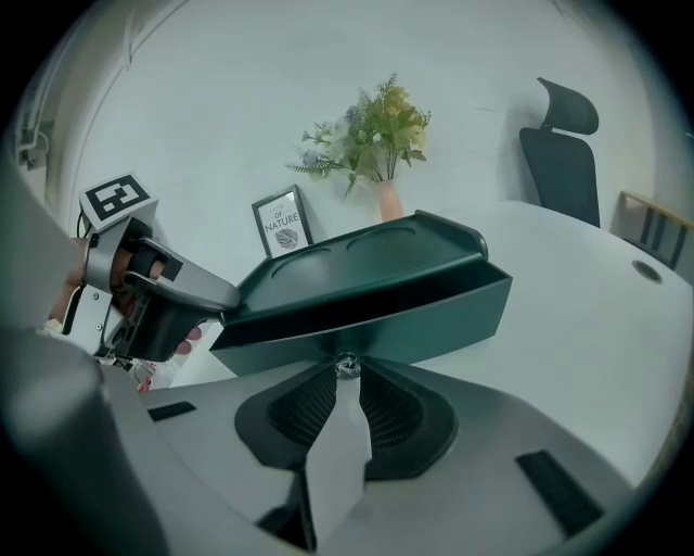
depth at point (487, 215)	362 mm
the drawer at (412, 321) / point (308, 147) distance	422 mm
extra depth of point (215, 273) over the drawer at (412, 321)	432 mm
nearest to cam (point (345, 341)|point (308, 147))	Point (345, 341)
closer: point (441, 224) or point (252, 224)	Point (441, 224)
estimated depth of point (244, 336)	138 mm
